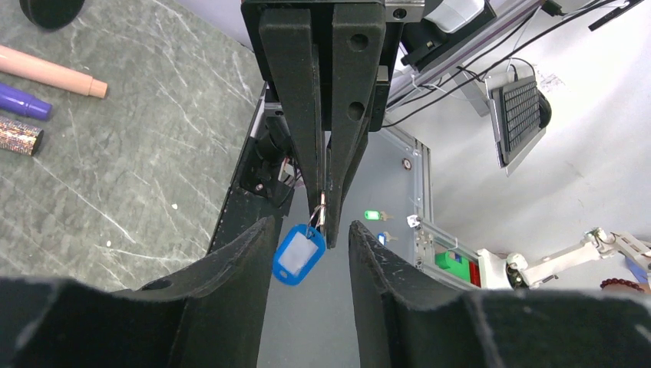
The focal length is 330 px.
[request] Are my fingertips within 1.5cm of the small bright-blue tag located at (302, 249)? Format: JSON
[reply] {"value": false}
